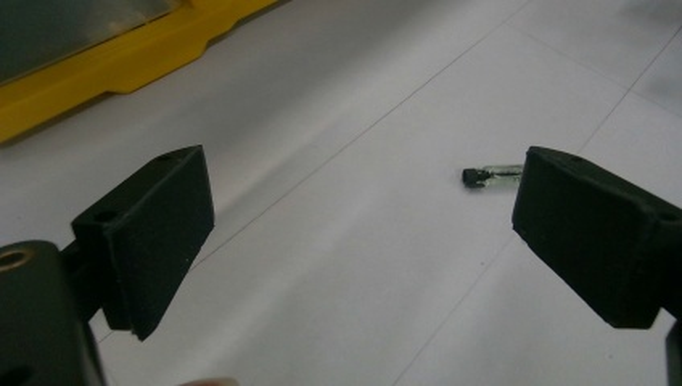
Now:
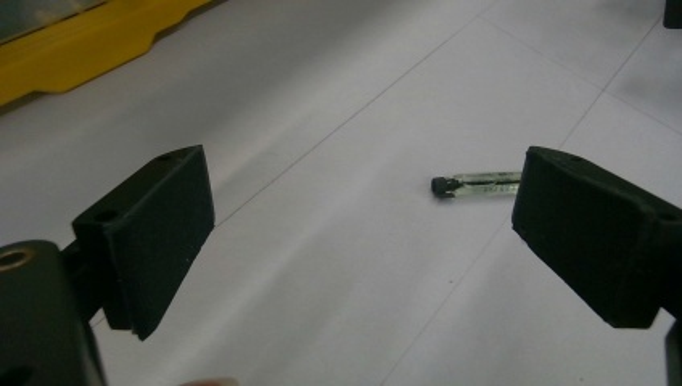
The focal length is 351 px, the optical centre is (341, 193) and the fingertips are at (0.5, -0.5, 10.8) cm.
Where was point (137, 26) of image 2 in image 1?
[193, 34]
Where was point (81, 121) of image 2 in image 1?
[144, 118]
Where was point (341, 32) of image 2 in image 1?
[375, 38]
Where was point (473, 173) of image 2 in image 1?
[502, 165]
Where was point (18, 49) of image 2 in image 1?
[94, 55]
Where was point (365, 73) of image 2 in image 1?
[397, 75]
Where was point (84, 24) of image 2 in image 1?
[148, 34]
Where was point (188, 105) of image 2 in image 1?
[234, 105]
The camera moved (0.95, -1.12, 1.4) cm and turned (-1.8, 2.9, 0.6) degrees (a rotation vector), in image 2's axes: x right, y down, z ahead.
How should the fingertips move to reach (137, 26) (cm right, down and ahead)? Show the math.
Same point in image 1: (193, 34)
Lens distortion: small
With the camera's turn undone = (193, 34) rotated by (1.8, -2.9, -0.6) degrees = (167, 18)
Shift in x = 167 - 137 = 30 px
Pixels from centre = 167 - 341 = -174 px
Depth = (focal length * move right - pixels from centre * move ahead) / shift = (351 * 0.95 - (-174) * 1.4) / 30 = (333.45 - (-243.6)) / 30 = 577.05 / 30 = 19.2 cm
Right of the camera ≈ -11.3 cm
Down from the camera ≈ -9.3 cm
From the fingertips = (right, down, depth) - fingertips = (-11.3, -9.3, 19.2) - (0.5, -0.5, 10.8) = (-11.8, -8.8, 8.4) cm
Is that point where the fingertips would close? no
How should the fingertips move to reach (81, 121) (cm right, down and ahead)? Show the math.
Same point in image 1: (144, 118)
Lens distortion: small
With the camera's turn undone = (144, 118) rotated by (1.8, -2.9, -0.6) degrees = (117, 106)
Shift in x = 117 - 81 = 36 px
Pixels from centre = 117 - 341 = -224 px
Depth = (focal length * move right - pixels from centre * move ahead) / shift = (351 * 0.95 - (-224) * 1.4) / 36 = (333.45 - (-313.6)) / 36 = 647.05 / 36 = 18.0 cm
Right of the camera ≈ -13.5 cm
Down from the camera ≈ -3.7 cm
From the fingertips = (right, down, depth) - fingertips = (-13.5, -3.7, 18.0) - (0.5, -0.5, 10.8) = (-14.0, -3.2, 7.2) cm
Is that point where the fingertips would close? no
